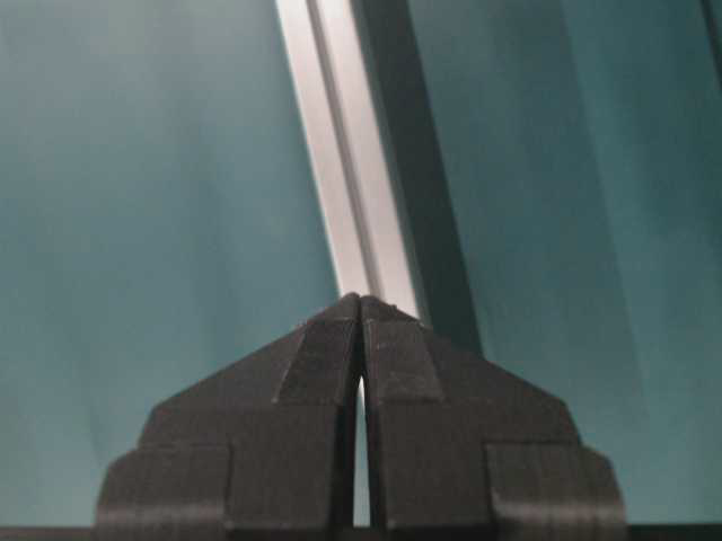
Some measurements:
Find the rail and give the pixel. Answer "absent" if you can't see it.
(344, 169)
